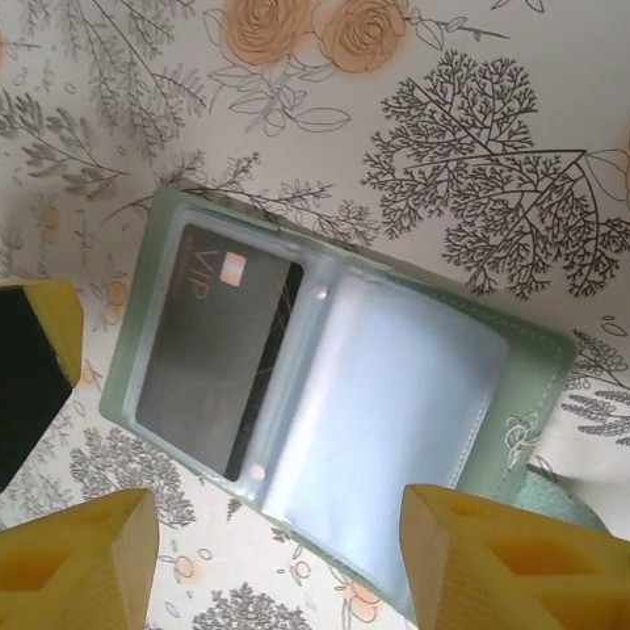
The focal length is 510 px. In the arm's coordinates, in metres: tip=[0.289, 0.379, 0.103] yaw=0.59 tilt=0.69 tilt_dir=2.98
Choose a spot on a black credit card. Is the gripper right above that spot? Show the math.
Black credit card: pixel (232, 292)
Going straight down, the gripper lands at: (404, 429)
Gap right in the image ≈ -0.061 m
Gap up in the image ≈ 0.045 m
Image right, in the arm's axes = (cos(yaw), sin(yaw)) = (cos(0.59), sin(0.59)) = (0.831, 0.556)
Image up, in the arm's axes = (-sin(yaw), cos(yaw)) = (-0.556, 0.831)
Move = gap right × image right + gap up × image up = -0.061 × (0.831, 0.556) + 0.045 × (-0.556, 0.831) = (-0.076, 0.003) m
Goal = tip + move = (0.289, 0.379) + (-0.076, 0.003) = (0.213, 0.382) m
Distance to move = √((-0.076)² + 0.003²) = 0.076 m
Lined up (within 0.02 m)? 0.076 ≥ 0.02, so no
